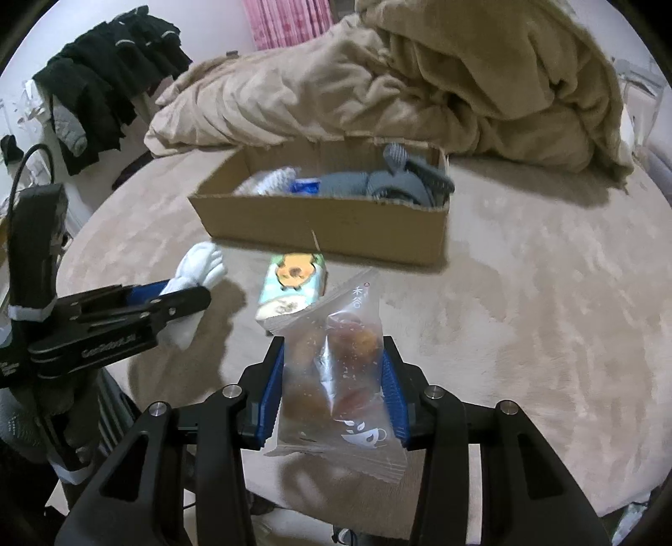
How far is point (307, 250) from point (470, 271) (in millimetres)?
155

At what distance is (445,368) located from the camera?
0.528 feet

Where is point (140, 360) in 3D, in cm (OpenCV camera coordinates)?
(-19.9, 8.9, 20.5)

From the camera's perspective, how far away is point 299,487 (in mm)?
134

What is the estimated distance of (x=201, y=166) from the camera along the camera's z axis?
1.543 feet

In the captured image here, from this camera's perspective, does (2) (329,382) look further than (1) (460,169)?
No

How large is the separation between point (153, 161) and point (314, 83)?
25.86 inches

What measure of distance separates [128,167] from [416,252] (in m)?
2.004

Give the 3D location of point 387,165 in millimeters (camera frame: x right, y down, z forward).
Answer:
(62, -124, 270)

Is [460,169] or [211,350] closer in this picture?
[211,350]

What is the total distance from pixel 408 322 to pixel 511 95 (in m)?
0.333

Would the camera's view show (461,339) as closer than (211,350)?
Yes

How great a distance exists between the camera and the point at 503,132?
0.293 metres

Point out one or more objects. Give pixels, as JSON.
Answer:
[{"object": "crinkly clear snack packet", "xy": [340, 369]}]

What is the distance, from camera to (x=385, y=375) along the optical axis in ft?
0.313

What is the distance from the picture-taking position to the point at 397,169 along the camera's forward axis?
239 mm

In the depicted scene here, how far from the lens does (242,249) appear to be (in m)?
0.267

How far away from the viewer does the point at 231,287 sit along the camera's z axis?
9.36 inches
